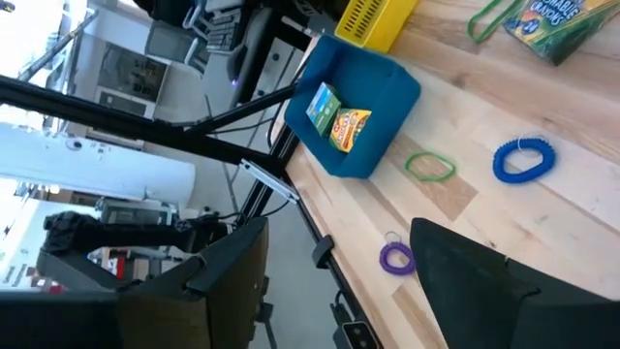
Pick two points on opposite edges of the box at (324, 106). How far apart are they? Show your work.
Real span ≈ 7.6 cm
Edge pixels: (315, 126), (334, 89)
Apparent span = √((334 − 315)² + (126 − 89)²) = 42 px
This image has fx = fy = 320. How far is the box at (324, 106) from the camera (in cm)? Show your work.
Depth = focal length × real span / apparent span = 320 × 7.6 / 42 = 57.9 cm
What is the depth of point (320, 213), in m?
0.588
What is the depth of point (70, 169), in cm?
337.2
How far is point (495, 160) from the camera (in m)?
0.338
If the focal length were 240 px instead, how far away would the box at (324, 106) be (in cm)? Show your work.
Depth = focal length × real span / apparent span = 240 × 7.6 / 42 = 43.4 cm
